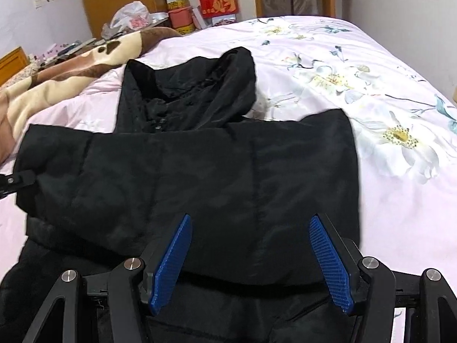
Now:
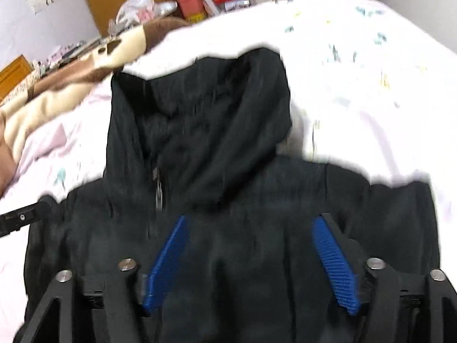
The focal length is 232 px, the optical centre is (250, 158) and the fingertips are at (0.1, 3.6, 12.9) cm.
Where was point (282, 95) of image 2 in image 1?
[250, 79]
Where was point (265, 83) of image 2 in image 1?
[240, 70]
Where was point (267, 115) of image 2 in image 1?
[239, 91]
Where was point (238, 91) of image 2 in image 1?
[220, 77]
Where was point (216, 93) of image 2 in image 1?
[204, 81]
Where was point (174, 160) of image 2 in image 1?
[170, 124]
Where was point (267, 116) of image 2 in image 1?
[239, 92]
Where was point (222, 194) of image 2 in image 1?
[206, 142]
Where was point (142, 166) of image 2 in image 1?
[146, 128]
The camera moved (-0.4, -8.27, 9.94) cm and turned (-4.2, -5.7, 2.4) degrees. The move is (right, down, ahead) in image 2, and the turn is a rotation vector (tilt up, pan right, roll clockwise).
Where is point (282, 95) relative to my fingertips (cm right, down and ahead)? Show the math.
Match in image 1: (250, 79)
Lens distortion: too large to triangulate
Depth by eye ≈ 24.3 cm
Right of the camera ≈ 3.5 cm
Down from the camera ≈ -6.8 cm
Offset = (right, down, depth) - fingertips = (3.5, -6.8, 24.3) - (0.1, 3.6, 12.9) = (3.4, -10.4, 11.4) cm
Would the fingertips close on that exact spot? no
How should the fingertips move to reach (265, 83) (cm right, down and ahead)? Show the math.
Match in image 1: (240, 70)
Lens distortion: too large to triangulate
Depth by eye ≈ 23.4 cm
Right of the camera ≈ 1.7 cm
Down from the camera ≈ -7.9 cm
Offset = (right, down, depth) - fingertips = (1.7, -7.9, 23.4) - (0.1, 3.6, 12.9) = (1.6, -11.5, 10.5) cm
Would the fingertips close on that exact spot? no
